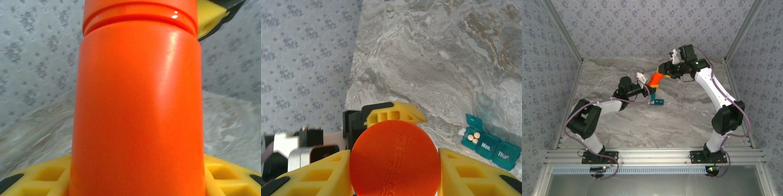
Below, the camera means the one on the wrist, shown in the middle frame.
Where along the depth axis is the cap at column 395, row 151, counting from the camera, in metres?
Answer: Roughly 0.081 metres from the viewpoint.
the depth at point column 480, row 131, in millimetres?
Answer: 290 millimetres from the camera.
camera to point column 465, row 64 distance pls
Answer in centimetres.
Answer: About 33.4 centimetres from the camera.
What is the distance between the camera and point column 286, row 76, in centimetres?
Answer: Approximately 59.9 centimetres.
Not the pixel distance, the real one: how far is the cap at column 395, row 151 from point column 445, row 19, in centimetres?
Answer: Straight line: 38.3 centimetres.
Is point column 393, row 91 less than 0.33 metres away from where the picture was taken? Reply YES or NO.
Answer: NO
